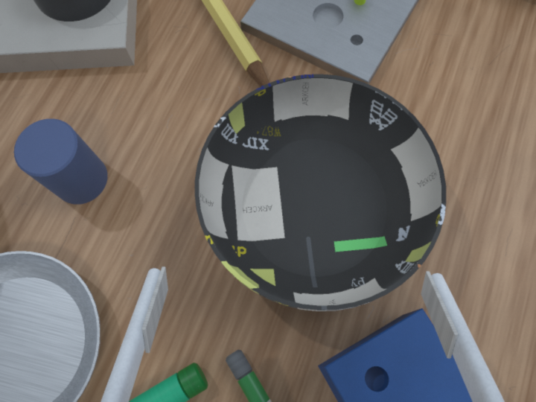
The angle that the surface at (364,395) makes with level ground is 0 deg.
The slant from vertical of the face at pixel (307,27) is 90 deg.
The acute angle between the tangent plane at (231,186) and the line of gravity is 47 deg.
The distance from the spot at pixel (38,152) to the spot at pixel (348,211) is 5.9 in.
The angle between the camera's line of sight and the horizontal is 72 deg.
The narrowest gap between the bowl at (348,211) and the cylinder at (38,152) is 2.2 in.
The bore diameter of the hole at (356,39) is 0.3 in.
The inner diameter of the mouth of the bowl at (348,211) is 4.2 in.
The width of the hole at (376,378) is 0.4 in.
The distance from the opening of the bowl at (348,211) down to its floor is 1.3 in.
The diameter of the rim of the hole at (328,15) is 0.7 in.
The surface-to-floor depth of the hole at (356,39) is 0.2 in.
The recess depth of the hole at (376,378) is 0.3 in.
